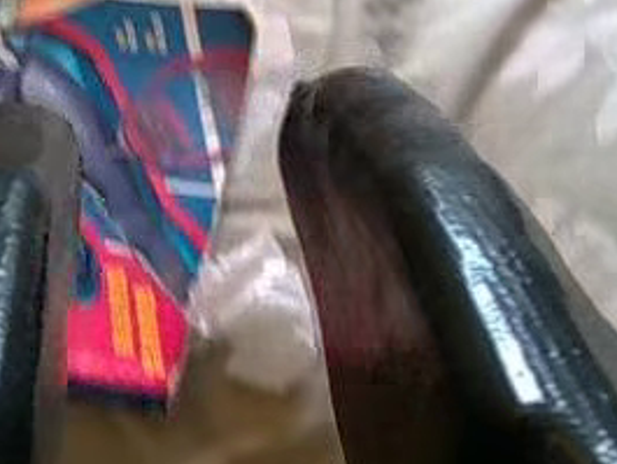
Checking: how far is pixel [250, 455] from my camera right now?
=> Depth: 29.5 centimeters.
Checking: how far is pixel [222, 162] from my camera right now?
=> Depth: 32.6 centimeters.
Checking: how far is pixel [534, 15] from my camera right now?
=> Depth: 39.4 centimeters.
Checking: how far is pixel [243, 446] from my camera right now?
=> Depth: 29.5 centimeters.
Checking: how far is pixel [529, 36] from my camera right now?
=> Depth: 38.8 centimeters.
